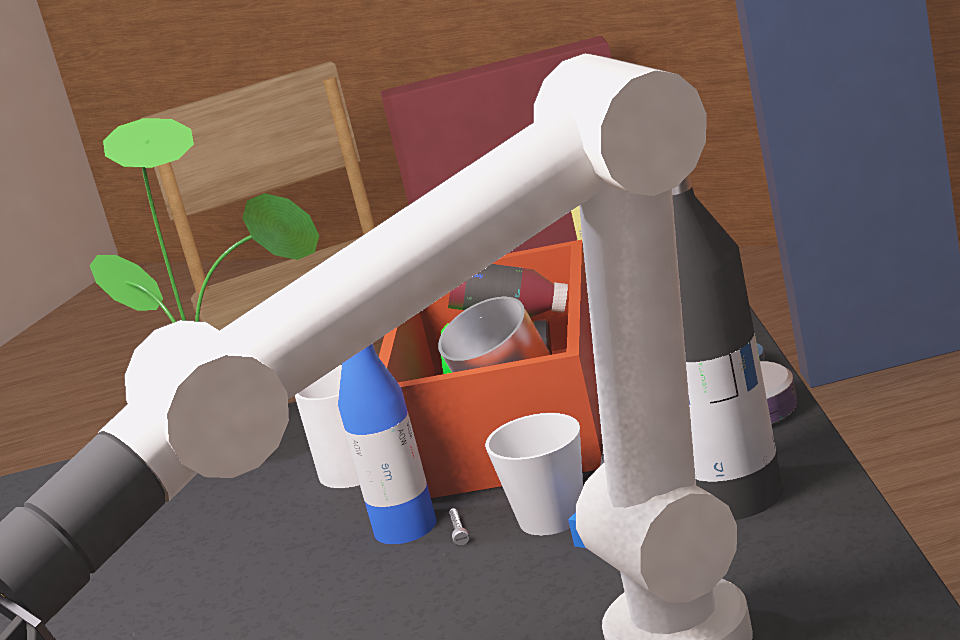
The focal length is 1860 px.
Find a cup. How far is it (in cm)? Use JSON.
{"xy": [541, 477], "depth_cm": 163.5}
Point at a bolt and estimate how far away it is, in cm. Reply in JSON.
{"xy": [458, 531], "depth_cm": 167.9}
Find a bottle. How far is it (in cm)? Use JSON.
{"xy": [723, 365], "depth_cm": 156.3}
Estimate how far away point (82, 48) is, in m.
5.434
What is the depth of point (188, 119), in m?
3.819
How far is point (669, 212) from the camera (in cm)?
131.8
